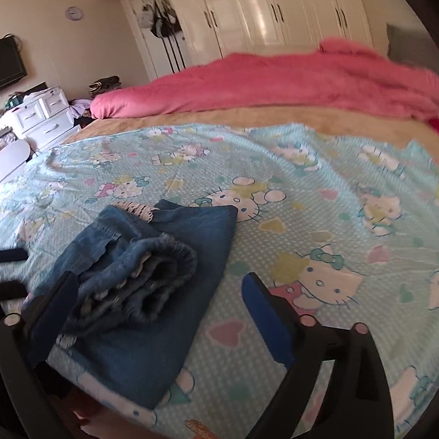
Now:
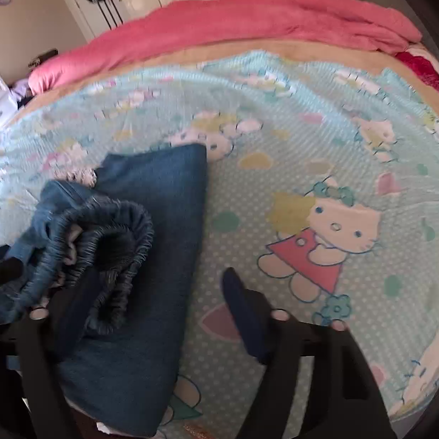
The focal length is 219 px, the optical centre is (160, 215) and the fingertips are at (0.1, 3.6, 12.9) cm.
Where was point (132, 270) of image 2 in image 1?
[170, 288]
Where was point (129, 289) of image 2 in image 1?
[165, 299]
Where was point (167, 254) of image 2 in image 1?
[194, 283]
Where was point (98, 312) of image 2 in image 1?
[142, 306]
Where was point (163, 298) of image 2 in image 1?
[185, 310]
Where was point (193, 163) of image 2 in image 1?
[226, 223]
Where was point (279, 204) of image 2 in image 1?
[281, 261]
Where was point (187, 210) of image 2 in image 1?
[215, 256]
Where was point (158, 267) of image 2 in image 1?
[187, 290]
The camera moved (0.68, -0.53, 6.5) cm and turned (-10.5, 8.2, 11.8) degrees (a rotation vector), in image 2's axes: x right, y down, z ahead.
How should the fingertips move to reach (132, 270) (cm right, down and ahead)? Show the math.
Match in image 1: (170, 288)
Lens distortion: too large to triangulate
Estimated depth ≈ 13.2 cm
Right of the camera = (x - centre x) * depth / focal length = (132 - 160) * 13.2 / 219 = -1.7 cm
Down from the camera = (y - centre y) * depth / focal length = (270 - 215) * 13.2 / 219 = 3.3 cm
From the fingertips = (right, down, depth) - fingertips = (-1.7, 3.3, 13.2) - (0.1, 3.6, 12.9) = (-1.8, -0.3, 0.3) cm
Between the fingers? yes
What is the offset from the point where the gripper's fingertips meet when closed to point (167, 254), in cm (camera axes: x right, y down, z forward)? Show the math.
Match in image 1: (194, 283)
Lens distortion: too large to triangulate
Estimated depth ≈ 14.5 cm
Right of the camera = (x - centre x) * depth / focal length = (167 - 160) * 14.5 / 219 = 0.5 cm
Down from the camera = (y - centre y) * depth / focal length = (254 - 215) * 14.5 / 219 = 2.6 cm
From the fingertips = (right, down, depth) - fingertips = (0.5, 2.6, 14.5) - (0.1, 3.6, 12.9) = (0.4, -1.0, 1.6) cm
Between the fingers? no
